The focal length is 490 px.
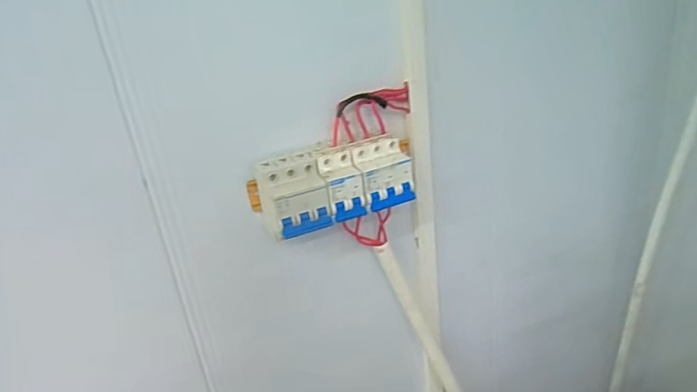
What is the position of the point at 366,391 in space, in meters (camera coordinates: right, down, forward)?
(0.024, 0.261, 0.659)

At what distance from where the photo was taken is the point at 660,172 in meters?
0.71

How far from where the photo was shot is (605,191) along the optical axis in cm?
73.3

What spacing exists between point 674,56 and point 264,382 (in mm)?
689

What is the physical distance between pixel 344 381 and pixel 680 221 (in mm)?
522

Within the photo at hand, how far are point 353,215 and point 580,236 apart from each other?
434 millimetres

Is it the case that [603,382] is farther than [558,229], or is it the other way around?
[603,382]

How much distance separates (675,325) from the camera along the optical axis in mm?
761

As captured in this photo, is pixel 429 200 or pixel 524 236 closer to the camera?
pixel 429 200

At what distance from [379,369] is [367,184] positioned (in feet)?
0.97

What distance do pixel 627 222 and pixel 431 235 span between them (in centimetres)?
33.9

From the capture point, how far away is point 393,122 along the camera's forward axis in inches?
21.90

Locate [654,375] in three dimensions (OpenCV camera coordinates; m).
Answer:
(0.515, 0.302, 0.832)

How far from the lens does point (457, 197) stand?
2.437 feet

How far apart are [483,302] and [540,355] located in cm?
15.0

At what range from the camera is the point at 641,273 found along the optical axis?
2.445ft

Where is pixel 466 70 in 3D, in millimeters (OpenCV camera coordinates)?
(173, -184, 724)

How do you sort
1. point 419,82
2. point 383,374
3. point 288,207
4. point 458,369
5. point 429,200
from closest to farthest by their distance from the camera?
point 288,207
point 419,82
point 429,200
point 383,374
point 458,369

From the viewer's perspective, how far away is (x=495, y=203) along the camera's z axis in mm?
749

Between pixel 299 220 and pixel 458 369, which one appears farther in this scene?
pixel 458 369

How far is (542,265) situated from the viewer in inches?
29.66

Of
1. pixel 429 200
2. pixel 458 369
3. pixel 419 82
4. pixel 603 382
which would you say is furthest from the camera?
pixel 603 382

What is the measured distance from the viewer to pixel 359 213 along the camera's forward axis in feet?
1.60
